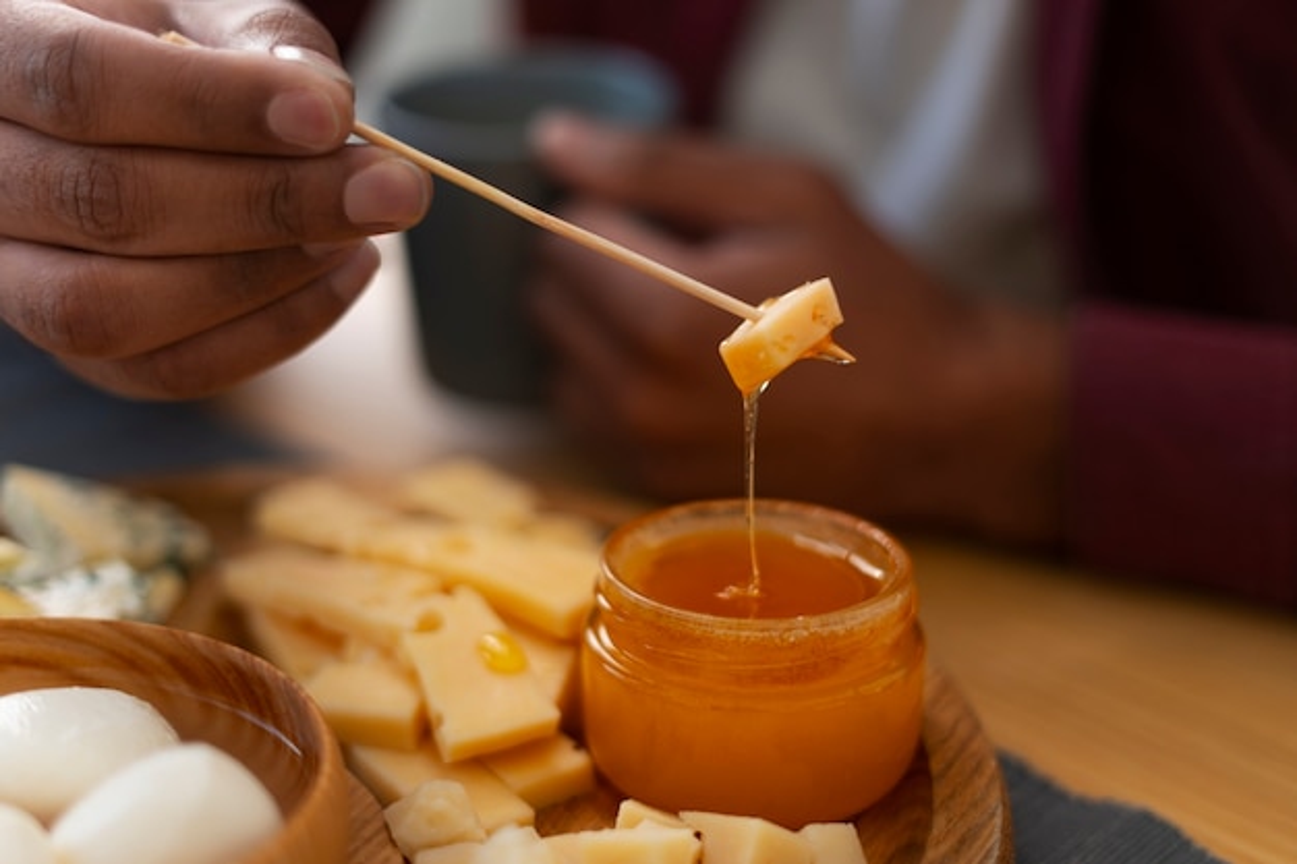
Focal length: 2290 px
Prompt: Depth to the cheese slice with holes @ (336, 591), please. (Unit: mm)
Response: 488

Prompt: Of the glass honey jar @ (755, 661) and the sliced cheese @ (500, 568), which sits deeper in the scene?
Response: sliced cheese

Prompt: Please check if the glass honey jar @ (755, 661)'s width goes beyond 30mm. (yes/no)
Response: yes

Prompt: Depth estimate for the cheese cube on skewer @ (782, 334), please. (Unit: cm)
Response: 41.9

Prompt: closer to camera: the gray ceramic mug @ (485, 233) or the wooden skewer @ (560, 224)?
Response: wooden skewer

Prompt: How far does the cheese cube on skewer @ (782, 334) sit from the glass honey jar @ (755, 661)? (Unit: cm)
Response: 6.0

